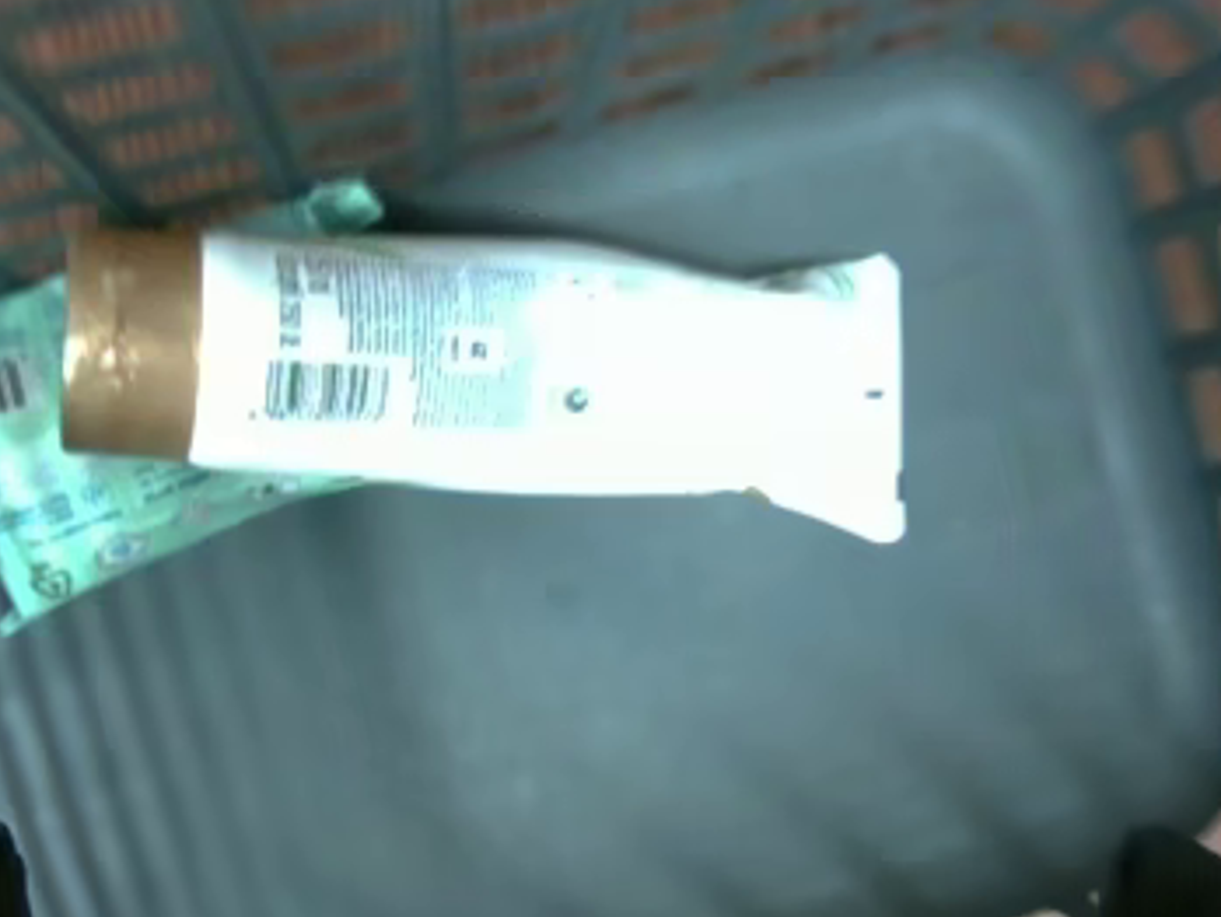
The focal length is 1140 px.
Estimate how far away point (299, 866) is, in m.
0.300
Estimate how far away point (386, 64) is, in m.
0.218
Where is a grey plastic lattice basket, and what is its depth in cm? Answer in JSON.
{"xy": [572, 803], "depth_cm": 30.7}
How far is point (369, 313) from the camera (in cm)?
23.5
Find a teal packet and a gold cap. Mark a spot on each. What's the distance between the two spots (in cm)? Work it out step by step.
Teal packet: pixel (82, 516), depth ~ 26.0 cm
Gold cap: pixel (138, 267), depth ~ 22.0 cm
Offset across the image ~ 5.6 cm
Depth offset = 26.0 - 22.0 = 4.0 cm
Distance = sqrt(offset across the image**2 + depth offset**2) = sqrt(5.6**2 + 4.0**2) = 6.9 cm
